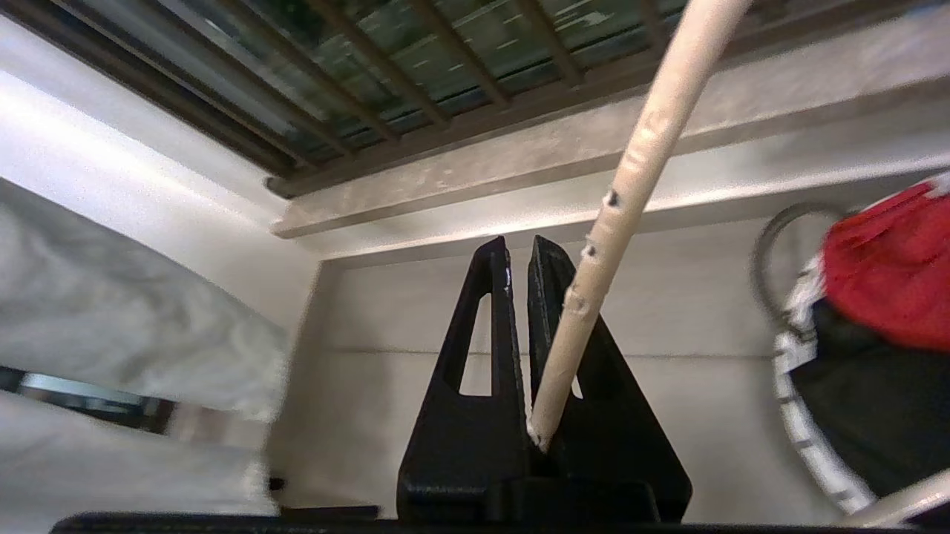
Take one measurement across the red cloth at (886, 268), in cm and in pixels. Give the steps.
Physical span ≈ 12.5 cm
Endpoints: (886, 200), (886, 338)
Span in the image = 338 − 200 = 138 px
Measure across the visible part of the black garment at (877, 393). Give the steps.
Physical span ≈ 10.8 cm
Endpoints: (847, 464), (898, 346)
Span in the image = √((898 − 847)² + (464 − 346)²) = 129 px
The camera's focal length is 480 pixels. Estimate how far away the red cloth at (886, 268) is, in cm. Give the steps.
Distance from the camera = focal length × physical span / span in the image = 480 × 12.5 / 138 = 43.5 cm
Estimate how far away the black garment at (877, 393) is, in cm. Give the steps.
Distance from the camera = focal length × physical span / span in the image = 480 × 10.8 / 129 = 40.2 cm
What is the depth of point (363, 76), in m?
0.829
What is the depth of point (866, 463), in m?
0.388
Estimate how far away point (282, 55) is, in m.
0.793
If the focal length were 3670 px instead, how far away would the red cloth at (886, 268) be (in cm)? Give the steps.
Distance from the camera = focal length × physical span / span in the image = 3670 × 12.5 / 138 = 332.4 cm
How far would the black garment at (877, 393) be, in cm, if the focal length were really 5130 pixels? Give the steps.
Distance from the camera = focal length × physical span / span in the image = 5130 × 10.8 / 129 = 429.5 cm
